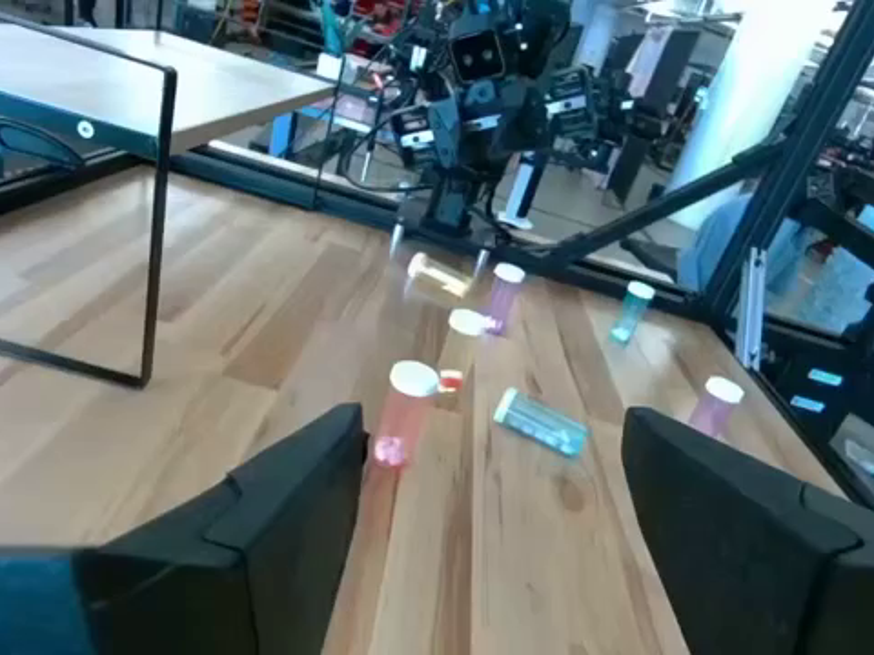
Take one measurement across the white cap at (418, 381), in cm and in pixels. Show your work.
True size ≈ 2.8 cm
Opposite edges: (392, 368), (436, 390)
Apparent size = √((436 - 392)² + (390 - 368)²) = 49 px
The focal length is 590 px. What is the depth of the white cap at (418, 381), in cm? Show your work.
Distance from the camera = focal length · true size / apparent size = 590 · 2.8 / 49 = 33.7 cm
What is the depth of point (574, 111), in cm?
51.8
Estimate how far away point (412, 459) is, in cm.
35.8
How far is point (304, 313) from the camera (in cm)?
47.7
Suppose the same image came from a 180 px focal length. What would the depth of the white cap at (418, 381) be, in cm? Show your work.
Distance from the camera = focal length · true size / apparent size = 180 · 2.8 / 49 = 10.3 cm
